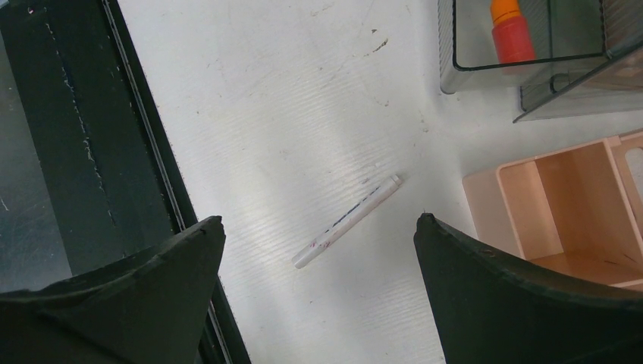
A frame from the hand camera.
**I need the white pen at (391,183) at the orange bottle at (512,38). Do I move it left or right in the picture?**
Right

**If the gripper travels 300 mm the way it's pointing, do its fingertips pass the point level with the orange bottle at (512,38)?**
Yes

**Which vertical direction in the frame gets the white pen at (391,183) over to the orange bottle at (512,38)?**
Up

